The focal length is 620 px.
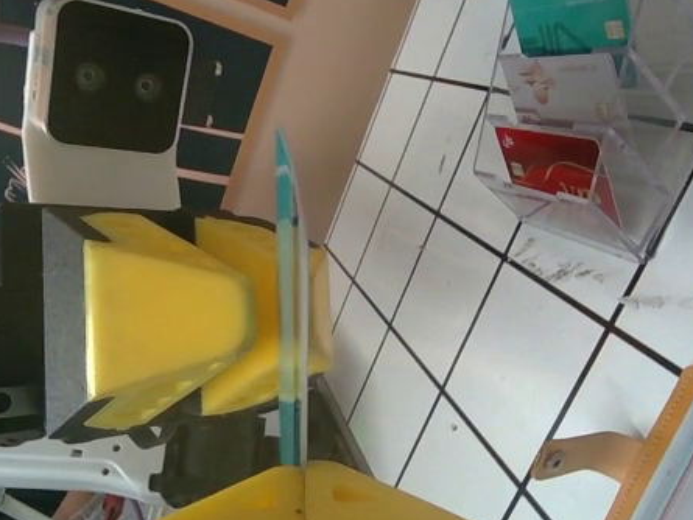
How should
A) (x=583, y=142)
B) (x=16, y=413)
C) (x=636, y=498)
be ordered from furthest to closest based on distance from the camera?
1. (x=583, y=142)
2. (x=636, y=498)
3. (x=16, y=413)

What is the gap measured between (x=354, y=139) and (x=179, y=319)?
61.5 centimetres

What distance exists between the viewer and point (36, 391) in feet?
0.562

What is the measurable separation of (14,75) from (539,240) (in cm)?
54.2

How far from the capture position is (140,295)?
116 mm

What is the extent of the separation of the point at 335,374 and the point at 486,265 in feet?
0.739

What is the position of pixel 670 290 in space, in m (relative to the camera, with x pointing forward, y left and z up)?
(0.289, -0.145, -0.014)

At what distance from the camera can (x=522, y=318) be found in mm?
372

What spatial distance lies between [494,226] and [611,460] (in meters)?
0.180

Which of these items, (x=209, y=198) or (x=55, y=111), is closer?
(x=55, y=111)

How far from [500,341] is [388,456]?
0.141 m

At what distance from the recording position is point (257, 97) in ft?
2.289

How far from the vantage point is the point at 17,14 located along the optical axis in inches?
23.65

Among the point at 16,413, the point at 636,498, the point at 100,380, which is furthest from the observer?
the point at 636,498

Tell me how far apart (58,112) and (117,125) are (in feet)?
0.057

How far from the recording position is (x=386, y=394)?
0.489m

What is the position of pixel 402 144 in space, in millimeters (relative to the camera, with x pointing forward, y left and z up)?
(577, -51, 107)

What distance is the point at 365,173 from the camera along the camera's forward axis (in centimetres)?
64.2

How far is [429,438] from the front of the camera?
0.423 metres

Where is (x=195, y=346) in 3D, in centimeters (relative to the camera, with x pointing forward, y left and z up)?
(11.4, 2.9, -1.6)

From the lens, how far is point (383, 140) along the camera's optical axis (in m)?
0.621

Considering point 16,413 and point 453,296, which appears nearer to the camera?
point 16,413

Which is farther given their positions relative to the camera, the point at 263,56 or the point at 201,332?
the point at 263,56
